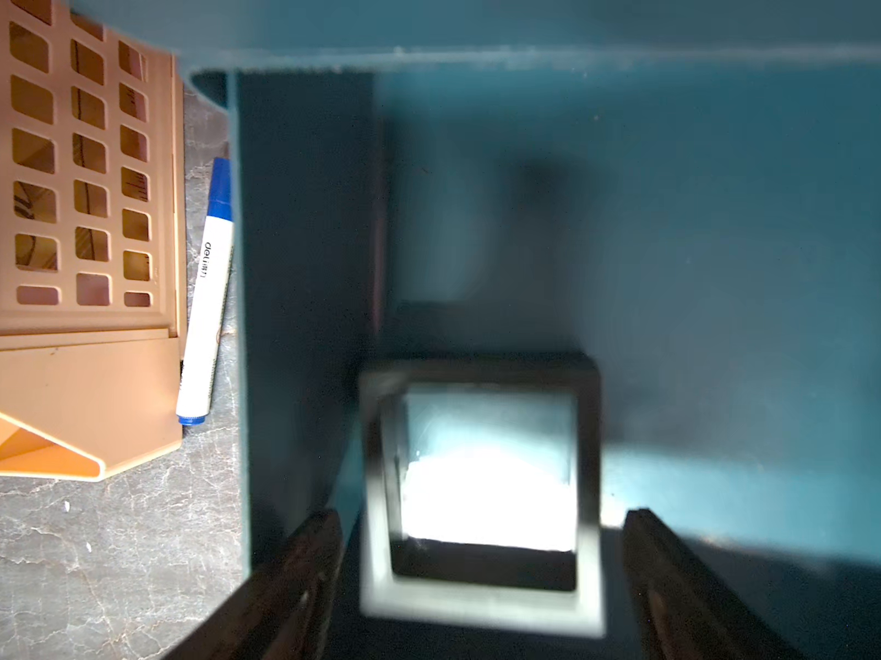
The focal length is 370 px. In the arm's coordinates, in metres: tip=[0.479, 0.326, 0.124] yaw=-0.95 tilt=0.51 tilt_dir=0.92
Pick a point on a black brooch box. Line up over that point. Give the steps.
Black brooch box: pixel (480, 491)
Where the gripper would land: (492, 484)
Gap right in the picture ≈ -0.005 m
Gap up in the picture ≈ -0.003 m
Picture right, in the arm's axes = (cos(yaw), sin(yaw)) = (cos(-0.95), sin(-0.95)) = (0.582, -0.813)
Picture up, in the arm's axes = (-sin(yaw), cos(yaw)) = (0.813, 0.582)
Move = gap right × picture right + gap up × picture up = -0.005 × (0.582, -0.813) + (-0.003) × (0.813, 0.582) = (-0.005, 0.002) m
New position = tip + move = (0.479, 0.326) + (-0.005, 0.002) = (0.474, 0.328) m
Length of the move = √((-0.005)² + 0.002²) = 0.005 m
Already lined up (within 0.02 m)? 0.005 < 0.02, so yes
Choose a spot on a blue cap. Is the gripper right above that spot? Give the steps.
Blue cap: pixel (221, 191)
Where the gripper would land: (492, 484)
Gap right in the picture ≈ -0.161 m
Gap up in the picture ≈ 0.122 m
Picture right, in the arm's axes = (cos(yaw), sin(yaw)) = (cos(-0.95), sin(-0.95)) = (0.582, -0.813)
Picture up, in the arm's axes = (-sin(yaw), cos(yaw)) = (0.813, 0.582)
Move = gap right × picture right + gap up × picture up = -0.161 × (0.582, -0.813) + 0.122 × (0.813, 0.582) = (0.005, 0.202) m
New position = tip + move = (0.479, 0.326) + (0.005, 0.202) = (0.484, 0.528) m
Length of the move = √(0.005² + 0.202²) = 0.202 m
Lined up (within 0.02 m)? 0.202 ≥ 0.02, so no
